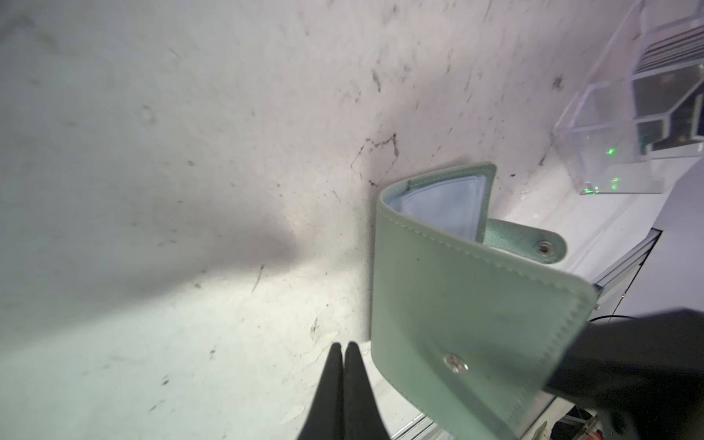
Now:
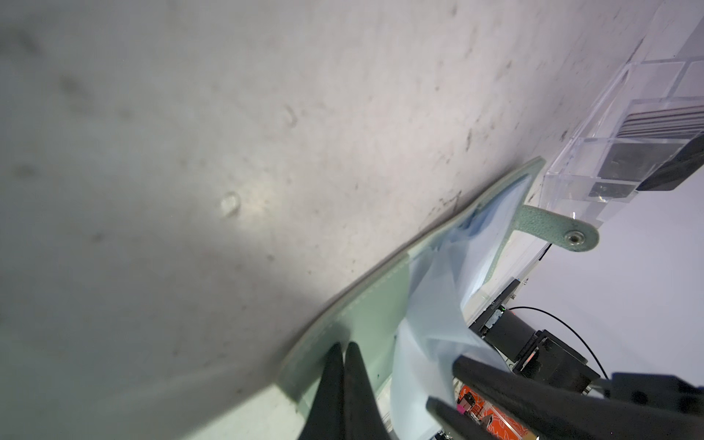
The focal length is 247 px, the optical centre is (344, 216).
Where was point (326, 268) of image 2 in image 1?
[240, 179]
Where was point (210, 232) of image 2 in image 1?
[126, 129]
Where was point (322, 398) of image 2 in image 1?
on the gripper
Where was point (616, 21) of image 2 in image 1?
out of view
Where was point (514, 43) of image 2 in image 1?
out of view
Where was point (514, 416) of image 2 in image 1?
moved
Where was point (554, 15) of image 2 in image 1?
out of view
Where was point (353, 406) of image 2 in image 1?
on the gripper
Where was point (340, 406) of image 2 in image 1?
on the gripper
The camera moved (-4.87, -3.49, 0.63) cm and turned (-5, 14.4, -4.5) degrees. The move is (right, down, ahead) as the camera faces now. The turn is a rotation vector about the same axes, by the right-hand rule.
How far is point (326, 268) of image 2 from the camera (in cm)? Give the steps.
Same point in image 1: (240, 179)
Lens distortion: small
With the camera's turn undone = (240, 179) rotated by (5, -14.4, 4.5) degrees = (158, 136)
Parallax in x = 158 - 326 = -168 px
Pixels from centre = 158 - 344 = -186 px
Depth = (focal length · move right - pixels from centre · move ahead) / parallax = (247 · (-4.87) - (-186) · 0.63) / (-168) = (-1202.89 - (-117.18)) / (-168) = -1085.71 / (-168) = 6.5 cm
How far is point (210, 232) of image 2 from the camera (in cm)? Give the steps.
Same point in image 1: (126, 129)
Lens distortion: small
With the camera's turn undone = (126, 129) rotated by (5, -14.4, 4.5) degrees = (-24, 42)
Parallax in x = -24 - 210 = -234 px
Pixels from centre = -24 - 344 = -368 px
Depth = (focal length · move right - pixels from centre · move ahead) / parallax = (247 · (-4.87) - (-368) · 0.63) / (-234) = (-1202.89 - (-231.84)) / (-234) = -971.05 / (-234) = 4.1 cm
